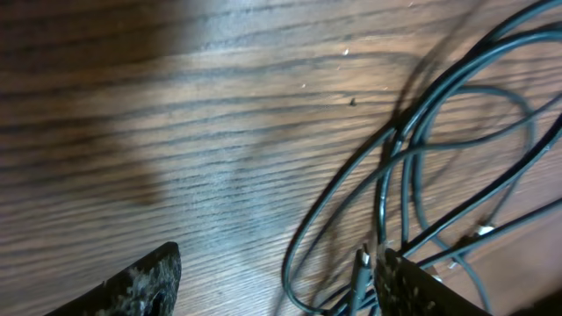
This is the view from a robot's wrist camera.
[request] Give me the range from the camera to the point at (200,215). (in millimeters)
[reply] The point at (200,215) appears at a camera distance of 115 mm.
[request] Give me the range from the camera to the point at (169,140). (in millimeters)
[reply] The point at (169,140) appears at a camera distance of 95 mm.
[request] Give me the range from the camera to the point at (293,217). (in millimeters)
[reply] The point at (293,217) appears at a camera distance of 135 mm.
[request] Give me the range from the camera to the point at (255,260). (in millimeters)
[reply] The point at (255,260) appears at a camera distance of 140 mm.
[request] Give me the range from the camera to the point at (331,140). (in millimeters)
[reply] The point at (331,140) appears at a camera distance of 121 mm.
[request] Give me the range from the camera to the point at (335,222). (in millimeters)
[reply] The point at (335,222) appears at a camera distance of 148 mm.
